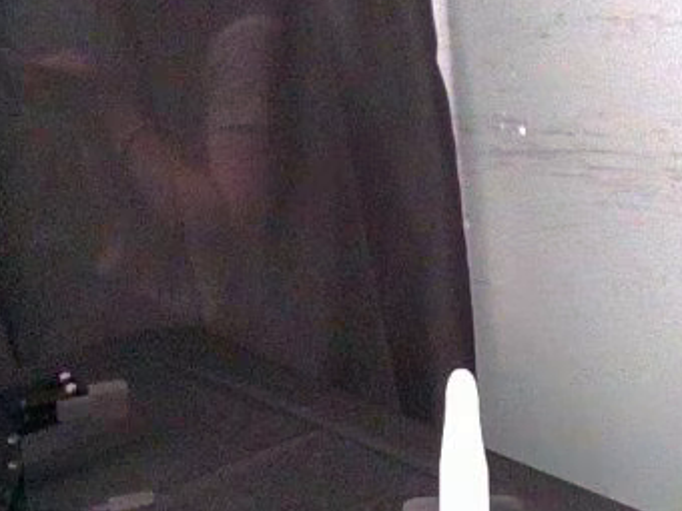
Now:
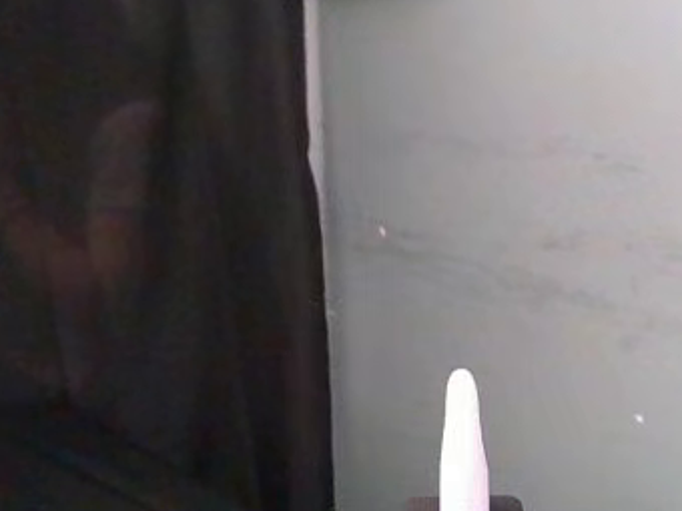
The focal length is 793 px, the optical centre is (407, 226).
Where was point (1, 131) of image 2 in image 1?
[119, 46]
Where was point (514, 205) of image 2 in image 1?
[676, 81]
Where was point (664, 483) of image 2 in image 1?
out of view
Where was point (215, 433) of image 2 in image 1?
[354, 359]
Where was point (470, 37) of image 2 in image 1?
out of view
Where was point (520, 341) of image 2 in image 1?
out of view
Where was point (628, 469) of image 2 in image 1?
out of view
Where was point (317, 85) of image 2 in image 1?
out of view
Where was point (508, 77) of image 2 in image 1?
out of view
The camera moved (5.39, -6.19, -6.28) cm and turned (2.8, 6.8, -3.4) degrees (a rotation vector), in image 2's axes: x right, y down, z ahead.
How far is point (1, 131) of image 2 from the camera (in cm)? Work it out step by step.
In image 1: (119, 46)
Lens distortion: small
Corrected for the turn = (119, 46) rotated by (-2.8, -6.8, 3.4) degrees = (22, 58)
Parallax in y = 58 − 131 = -73 px
Pixels from centre = 58 − 226 = -168 px
Depth = (focal length × move down − pixels from centre × move ahead) / parallax = (793 × (-6.19) − (-168) × (-6.28)) / (-73) = (-4908.67 − 1055.04) / (-73) = -5963.71 / (-73) = 81.7 cm
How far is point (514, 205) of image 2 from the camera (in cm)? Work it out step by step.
In image 1: (676, 81)
Lens distortion: small
Corrected for the turn = (676, 81) rotated by (-2.8, -6.8, 3.4) degrees = (580, 138)
Parallax in y = 138 − 205 = -67 px
Pixels from centre = 138 − 226 = -88 px
Depth = (focal length × move down − pixels from centre × move ahead) / parallax = (793 × (-6.19) − (-88) × (-6.28)) / (-67) = (-4908.67 − 552.64) / (-67) = -5461.31 / (-67) = 81.5 cm
